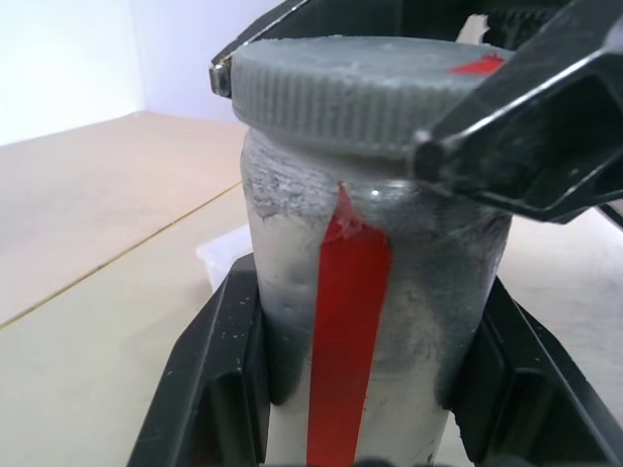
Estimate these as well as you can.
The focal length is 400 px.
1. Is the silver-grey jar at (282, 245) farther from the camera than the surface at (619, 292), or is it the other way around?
surface at (619, 292)
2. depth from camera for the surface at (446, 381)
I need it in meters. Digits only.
0.07
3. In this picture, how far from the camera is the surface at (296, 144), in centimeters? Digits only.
5
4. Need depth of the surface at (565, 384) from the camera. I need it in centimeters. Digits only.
6
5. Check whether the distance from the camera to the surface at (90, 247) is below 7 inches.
No.
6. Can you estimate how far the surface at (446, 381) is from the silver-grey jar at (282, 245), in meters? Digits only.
0.04
